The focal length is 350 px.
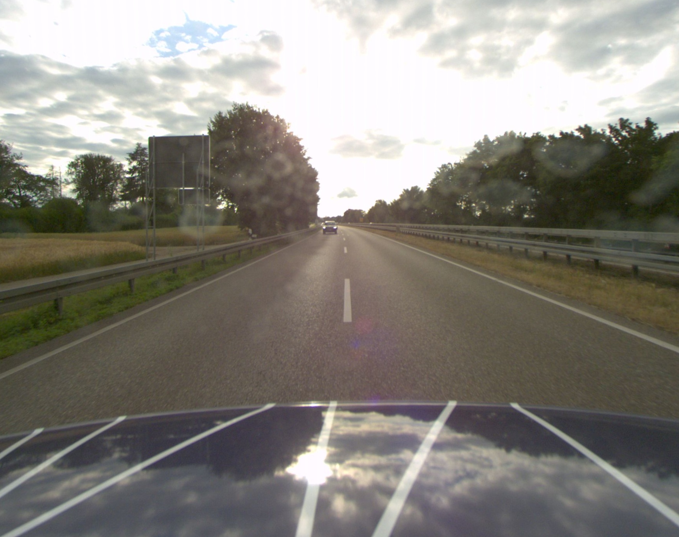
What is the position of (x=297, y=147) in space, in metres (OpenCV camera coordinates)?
(-3.97, -11.15, 31.26)

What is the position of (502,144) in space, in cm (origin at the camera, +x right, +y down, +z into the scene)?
(2034, -1553, 4290)

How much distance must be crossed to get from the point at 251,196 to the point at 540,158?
27.3 meters

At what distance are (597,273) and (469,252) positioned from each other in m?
7.16

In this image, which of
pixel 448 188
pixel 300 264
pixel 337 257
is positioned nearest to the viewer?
pixel 300 264

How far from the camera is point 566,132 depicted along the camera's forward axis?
28.7 metres

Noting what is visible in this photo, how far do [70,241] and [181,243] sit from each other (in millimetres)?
10815

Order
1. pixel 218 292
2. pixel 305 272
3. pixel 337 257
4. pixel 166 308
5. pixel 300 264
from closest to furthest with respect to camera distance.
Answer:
pixel 166 308 < pixel 218 292 < pixel 305 272 < pixel 300 264 < pixel 337 257

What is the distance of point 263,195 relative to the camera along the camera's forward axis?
29.8 meters

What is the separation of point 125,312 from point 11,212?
4096 centimetres

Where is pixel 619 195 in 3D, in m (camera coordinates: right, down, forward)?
(20.00, -5.26, 25.10)

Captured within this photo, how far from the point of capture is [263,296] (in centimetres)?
814

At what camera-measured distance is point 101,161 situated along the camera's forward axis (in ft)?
222

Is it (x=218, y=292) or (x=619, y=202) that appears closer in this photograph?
(x=218, y=292)

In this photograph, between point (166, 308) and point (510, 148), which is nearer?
point (166, 308)

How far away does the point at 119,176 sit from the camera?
69.0 metres

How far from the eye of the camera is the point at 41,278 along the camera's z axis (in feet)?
50.8

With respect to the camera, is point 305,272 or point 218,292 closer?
point 218,292

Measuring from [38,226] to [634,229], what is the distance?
54.4m

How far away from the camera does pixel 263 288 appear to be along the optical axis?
9.00 m

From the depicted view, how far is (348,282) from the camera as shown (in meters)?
9.61

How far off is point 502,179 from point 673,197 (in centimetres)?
1612

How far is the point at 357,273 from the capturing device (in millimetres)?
11022
